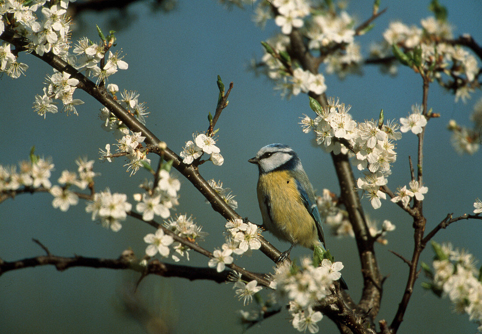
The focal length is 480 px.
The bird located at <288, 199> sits 31.0 centimeters from the camera.
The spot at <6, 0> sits 20.4 centimeters from the camera.
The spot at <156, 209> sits 18.6 centimeters from the camera.
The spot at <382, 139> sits 21.5 centimeters from the camera.
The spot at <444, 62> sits 31.0 centimeters from the camera.
